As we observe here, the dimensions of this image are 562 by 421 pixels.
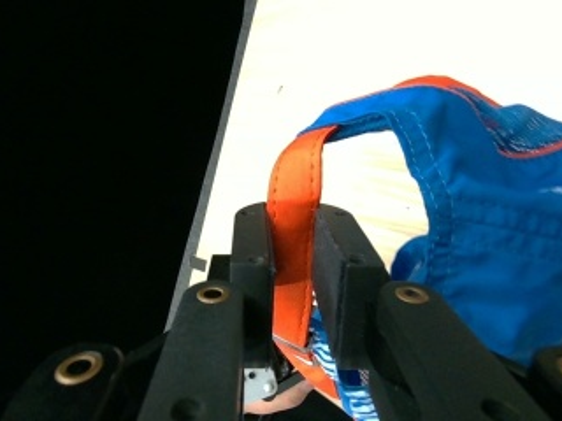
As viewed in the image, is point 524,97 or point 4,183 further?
point 4,183

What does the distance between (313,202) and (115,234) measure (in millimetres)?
1100

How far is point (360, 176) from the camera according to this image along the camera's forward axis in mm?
470

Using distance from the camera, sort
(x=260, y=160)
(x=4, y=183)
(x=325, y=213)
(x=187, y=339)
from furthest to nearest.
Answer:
1. (x=4, y=183)
2. (x=260, y=160)
3. (x=325, y=213)
4. (x=187, y=339)

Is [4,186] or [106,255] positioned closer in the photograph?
[4,186]

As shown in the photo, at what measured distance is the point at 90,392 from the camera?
0.167 feet

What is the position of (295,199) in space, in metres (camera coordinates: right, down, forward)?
(0.004, -0.003, 0.115)

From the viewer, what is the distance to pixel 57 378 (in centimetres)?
5.3

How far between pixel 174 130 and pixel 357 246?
1.12 meters

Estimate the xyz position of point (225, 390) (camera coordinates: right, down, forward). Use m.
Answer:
(-0.007, 0.024, 0.050)

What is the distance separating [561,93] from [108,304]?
1186 mm

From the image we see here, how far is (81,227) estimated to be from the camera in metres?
1.03

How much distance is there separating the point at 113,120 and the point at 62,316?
58.9 centimetres

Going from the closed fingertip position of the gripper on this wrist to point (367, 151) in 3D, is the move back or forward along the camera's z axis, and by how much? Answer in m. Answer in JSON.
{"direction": "forward", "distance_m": 0.354}

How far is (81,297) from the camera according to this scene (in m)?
1.09

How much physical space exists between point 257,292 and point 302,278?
47 millimetres

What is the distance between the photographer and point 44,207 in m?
0.95

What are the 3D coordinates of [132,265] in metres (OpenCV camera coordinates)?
(-0.462, 0.172, 1.158)

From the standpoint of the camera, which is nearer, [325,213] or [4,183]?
[325,213]

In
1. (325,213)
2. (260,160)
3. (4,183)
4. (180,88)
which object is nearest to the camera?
(325,213)

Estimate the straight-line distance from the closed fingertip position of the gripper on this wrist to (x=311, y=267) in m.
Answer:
0.01

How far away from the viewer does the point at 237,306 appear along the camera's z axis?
6.9cm

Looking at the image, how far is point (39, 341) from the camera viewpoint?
3.440 feet

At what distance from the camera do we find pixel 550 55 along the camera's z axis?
1.166 feet

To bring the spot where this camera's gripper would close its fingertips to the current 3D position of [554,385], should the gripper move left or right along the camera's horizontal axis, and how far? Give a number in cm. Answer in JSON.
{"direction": "right", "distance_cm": 3.7}

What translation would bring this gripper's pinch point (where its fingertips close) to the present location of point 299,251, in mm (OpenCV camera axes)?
(4, 6, 8)

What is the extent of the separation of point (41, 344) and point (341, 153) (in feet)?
3.48
